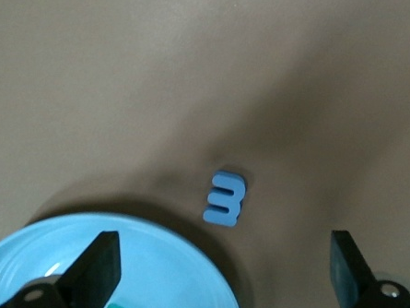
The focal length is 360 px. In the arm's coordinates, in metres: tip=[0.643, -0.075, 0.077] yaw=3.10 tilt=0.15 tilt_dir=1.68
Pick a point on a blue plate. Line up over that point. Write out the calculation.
Blue plate: pixel (163, 276)
Where the gripper would land: (231, 164)
Error right in the picture ≈ -0.051 m
Error up in the picture ≈ -0.081 m
Picture right, in the arm's axes = (cos(yaw), sin(yaw)) = (cos(3.10), sin(3.10)) = (-0.999, 0.042)
Picture up, in the arm's axes = (-sin(yaw), cos(yaw)) = (-0.042, -0.999)
Move = error right × picture right + error up × picture up = -0.051 × (-0.999, 0.042) + (-0.081) × (-0.042, -0.999) = (0.054, 0.079) m
Target = tip + move = (0.643, -0.075) + (0.054, 0.079) = (0.697, 0.004) m
Length of the move = √(0.054² + 0.079²) = 0.096 m
Lined up to begin with (within 0.02 m)? 0.096 ≥ 0.02, so no
